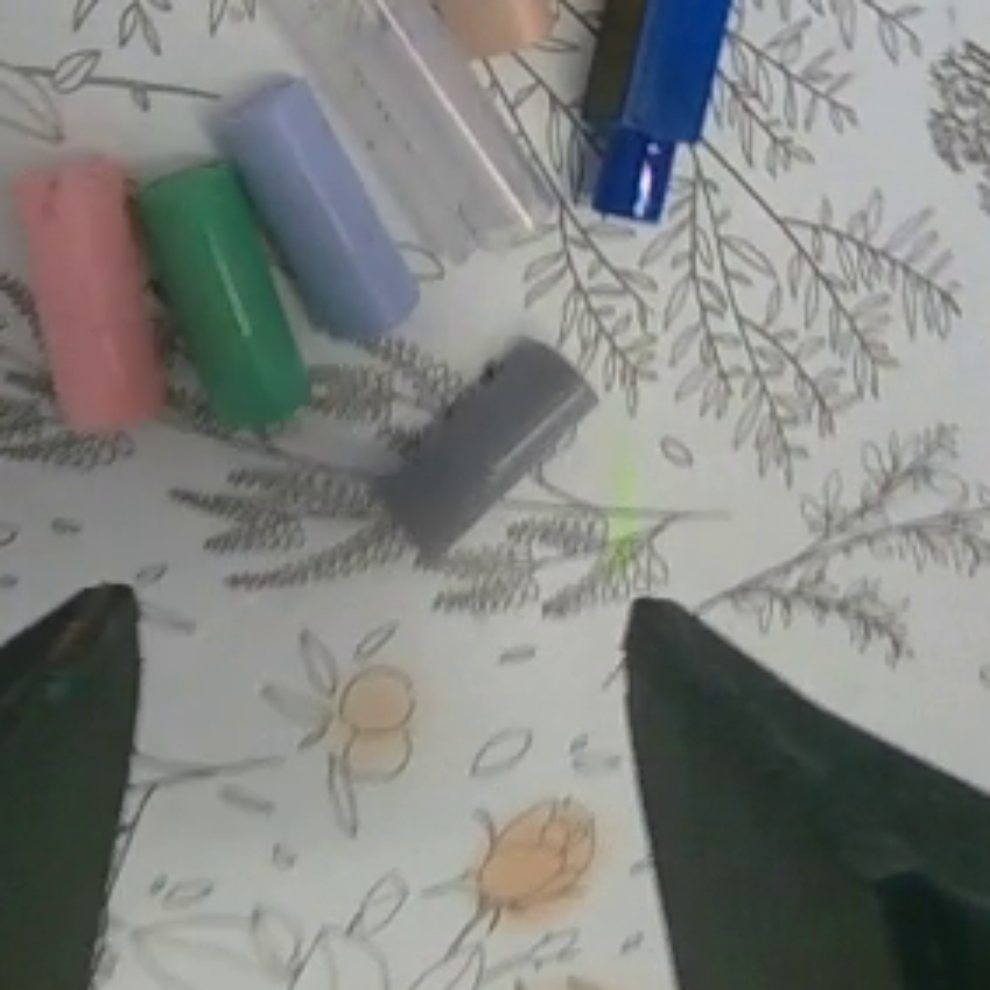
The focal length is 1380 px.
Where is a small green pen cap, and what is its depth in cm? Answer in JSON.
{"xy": [204, 239], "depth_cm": 15.6}
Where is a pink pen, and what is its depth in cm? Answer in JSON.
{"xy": [89, 274], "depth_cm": 15.4}
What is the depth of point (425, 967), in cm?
20.6
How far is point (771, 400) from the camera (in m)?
0.193
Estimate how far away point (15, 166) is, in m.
0.158
